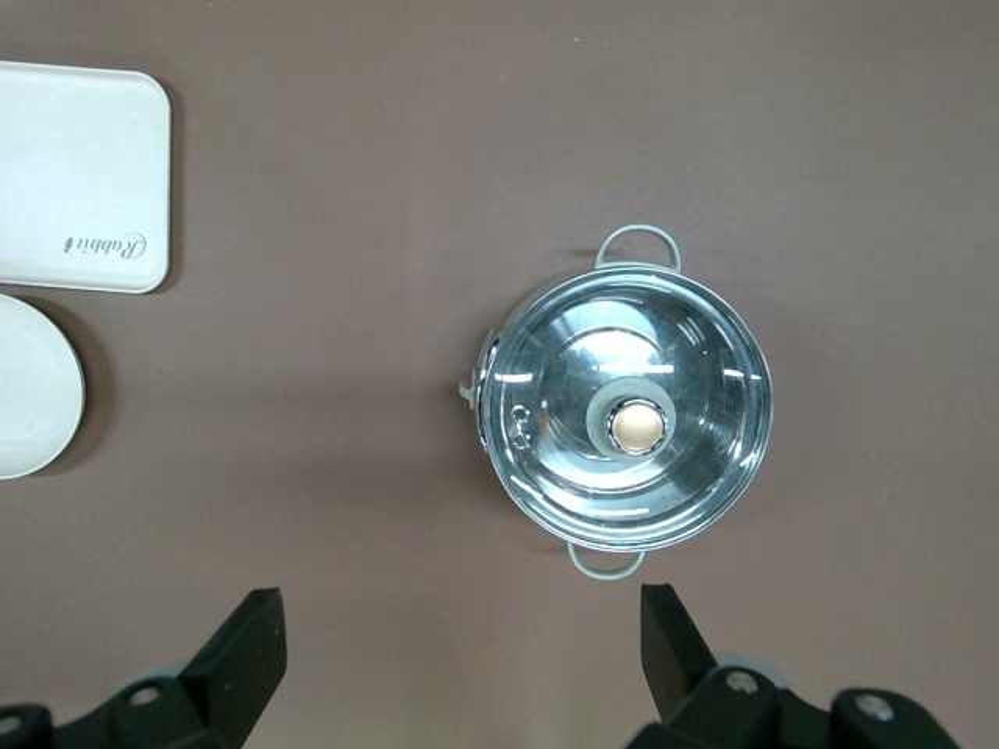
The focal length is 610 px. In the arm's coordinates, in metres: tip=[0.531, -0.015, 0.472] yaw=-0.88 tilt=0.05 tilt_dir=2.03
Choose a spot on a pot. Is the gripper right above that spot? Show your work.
Pot: at (632, 409)
Going straight down, the gripper lands at: (507, 403)
Offset right in the image ≈ 0.096 m
Offset up in the image ≈ 0.003 m
Image right, in the arm's axes = (cos(yaw), sin(yaw)) = (cos(-0.88), sin(-0.88)) = (0.637, -0.771)
Image up, in the arm's axes = (-sin(yaw), cos(yaw)) = (0.771, 0.637)
Move = offset right · image right + offset up · image up = 0.096 · (0.637, -0.771) + 0.003 · (0.771, 0.637) = (0.063, -0.072) m
Target = tip + move = (0.531, -0.015) + (0.063, -0.072) = (0.594, -0.087) m
Length of the move = √(0.063² + (-0.072)²) = 0.096 m
Lined up (within 0.02 m)? 0.096 ≥ 0.02, so no
